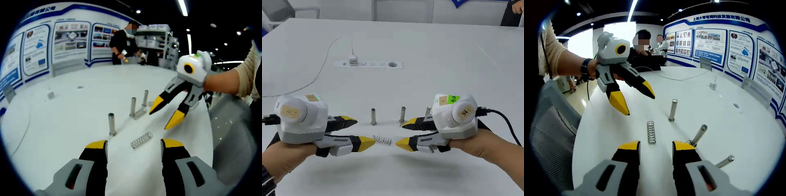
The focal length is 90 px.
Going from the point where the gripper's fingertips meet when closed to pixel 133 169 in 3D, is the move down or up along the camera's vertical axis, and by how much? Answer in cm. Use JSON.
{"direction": "down", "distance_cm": 6.3}

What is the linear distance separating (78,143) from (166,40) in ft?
8.031

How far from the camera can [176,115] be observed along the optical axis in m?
0.157

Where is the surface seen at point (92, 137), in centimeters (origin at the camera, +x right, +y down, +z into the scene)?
(-9.0, 8.4, 16.7)

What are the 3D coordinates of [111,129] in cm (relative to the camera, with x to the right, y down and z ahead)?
(-4.3, 5.9, 16.8)

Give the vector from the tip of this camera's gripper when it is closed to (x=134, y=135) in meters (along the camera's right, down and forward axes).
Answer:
(0.002, 0.023, 0.071)

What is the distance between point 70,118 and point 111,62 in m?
2.549

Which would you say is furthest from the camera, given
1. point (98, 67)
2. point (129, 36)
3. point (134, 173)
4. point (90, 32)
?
point (90, 32)

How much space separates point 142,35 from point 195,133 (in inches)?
147.50

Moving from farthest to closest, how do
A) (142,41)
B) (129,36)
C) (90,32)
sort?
(142,41) > (90,32) > (129,36)

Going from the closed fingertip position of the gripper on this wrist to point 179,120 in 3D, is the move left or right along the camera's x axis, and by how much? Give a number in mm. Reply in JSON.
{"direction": "right", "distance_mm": 92}

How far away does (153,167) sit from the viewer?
0.120 m

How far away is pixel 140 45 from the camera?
2399mm

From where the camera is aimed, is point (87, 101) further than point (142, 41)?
No

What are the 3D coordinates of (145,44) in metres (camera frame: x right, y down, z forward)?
(0.398, -1.748, 2.301)

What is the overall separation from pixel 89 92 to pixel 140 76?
45.3cm

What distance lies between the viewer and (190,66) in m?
0.144

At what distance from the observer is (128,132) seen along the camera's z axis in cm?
19.4

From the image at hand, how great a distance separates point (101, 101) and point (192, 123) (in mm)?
325

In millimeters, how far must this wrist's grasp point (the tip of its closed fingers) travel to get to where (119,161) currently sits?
62

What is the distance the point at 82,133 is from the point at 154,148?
166 millimetres

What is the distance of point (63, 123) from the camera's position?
0.588 feet

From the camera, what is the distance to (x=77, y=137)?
6.13 inches

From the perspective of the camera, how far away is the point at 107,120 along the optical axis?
0.730 ft

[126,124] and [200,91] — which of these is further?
[126,124]

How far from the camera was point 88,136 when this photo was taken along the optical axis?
0.546 feet

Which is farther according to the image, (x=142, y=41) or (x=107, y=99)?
(x=142, y=41)
